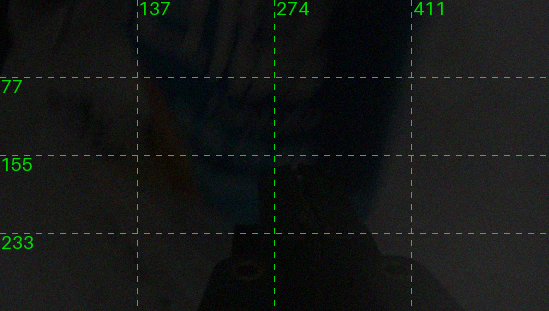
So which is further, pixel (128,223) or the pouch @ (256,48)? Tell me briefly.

Pixel (128,223), by depth.

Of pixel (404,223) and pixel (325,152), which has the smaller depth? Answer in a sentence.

Pretty sure it's pixel (325,152).

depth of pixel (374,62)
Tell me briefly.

Depth: 11.1 cm.

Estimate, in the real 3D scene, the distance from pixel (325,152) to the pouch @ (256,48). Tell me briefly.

4.1 cm or so.

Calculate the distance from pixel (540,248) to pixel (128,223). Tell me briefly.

Around 22.1 cm.

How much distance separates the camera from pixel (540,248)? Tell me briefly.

22.1 cm or so.

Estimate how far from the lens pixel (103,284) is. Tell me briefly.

Somewhere near 22.4 cm.

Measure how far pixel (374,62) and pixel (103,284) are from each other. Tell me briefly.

About 18.7 cm apart.

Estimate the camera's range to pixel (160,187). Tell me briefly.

25.0 cm from the camera.

